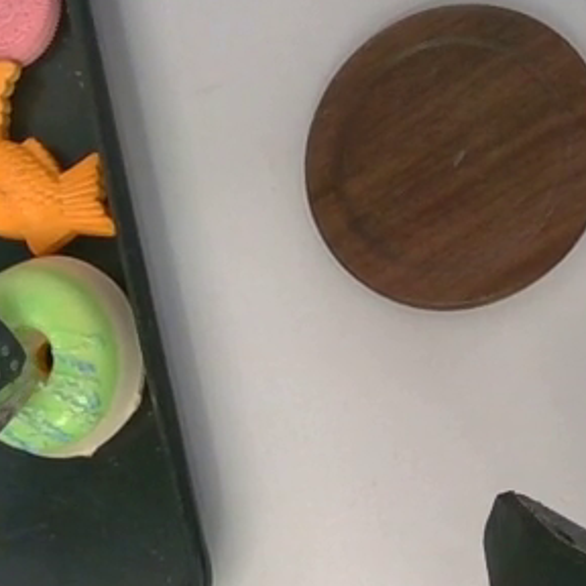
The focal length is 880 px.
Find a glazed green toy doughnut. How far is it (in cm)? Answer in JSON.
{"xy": [90, 379], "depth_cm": 28.3}
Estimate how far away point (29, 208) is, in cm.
30.0
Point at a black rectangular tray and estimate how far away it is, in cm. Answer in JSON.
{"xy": [84, 552], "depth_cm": 32.2}
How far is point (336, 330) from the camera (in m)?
0.281
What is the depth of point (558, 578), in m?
0.115
